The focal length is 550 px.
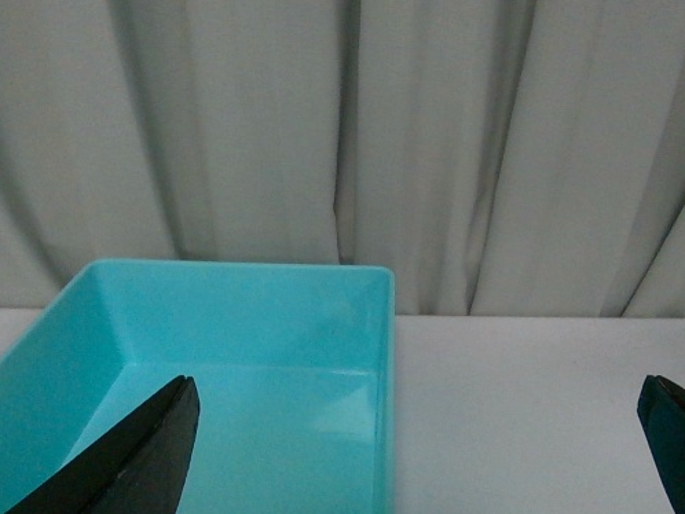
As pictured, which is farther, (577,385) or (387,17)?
(577,385)

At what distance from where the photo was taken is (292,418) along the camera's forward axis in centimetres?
43.3

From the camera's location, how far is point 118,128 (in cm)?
43.4

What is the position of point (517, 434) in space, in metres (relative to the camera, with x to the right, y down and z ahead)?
(0.135, 0.137, 0.415)

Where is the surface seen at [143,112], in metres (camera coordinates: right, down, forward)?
(-0.156, -0.114, 0.438)

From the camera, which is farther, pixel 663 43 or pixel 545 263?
pixel 545 263

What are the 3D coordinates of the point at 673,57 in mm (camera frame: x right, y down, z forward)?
(237, -143, 383)

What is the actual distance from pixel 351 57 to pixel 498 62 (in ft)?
0.362

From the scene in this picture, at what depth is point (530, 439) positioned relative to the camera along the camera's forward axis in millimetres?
411

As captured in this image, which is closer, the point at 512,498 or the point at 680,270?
the point at 512,498

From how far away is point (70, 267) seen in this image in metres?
0.538

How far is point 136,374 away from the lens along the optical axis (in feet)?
1.569

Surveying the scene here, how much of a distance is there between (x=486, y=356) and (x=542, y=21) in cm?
28.0

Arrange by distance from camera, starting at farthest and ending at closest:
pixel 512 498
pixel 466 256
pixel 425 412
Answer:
pixel 466 256 > pixel 425 412 > pixel 512 498

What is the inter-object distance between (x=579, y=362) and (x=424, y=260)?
0.547 ft

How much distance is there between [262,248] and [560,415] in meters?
0.291

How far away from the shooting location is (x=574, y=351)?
497 mm

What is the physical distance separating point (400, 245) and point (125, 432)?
426 mm

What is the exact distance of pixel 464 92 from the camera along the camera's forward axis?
1.357 feet

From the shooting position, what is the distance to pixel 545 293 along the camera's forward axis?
51.9 centimetres

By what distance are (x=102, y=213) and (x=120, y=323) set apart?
0.098 meters

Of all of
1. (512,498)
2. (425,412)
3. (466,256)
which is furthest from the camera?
(466,256)

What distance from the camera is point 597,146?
1.386ft
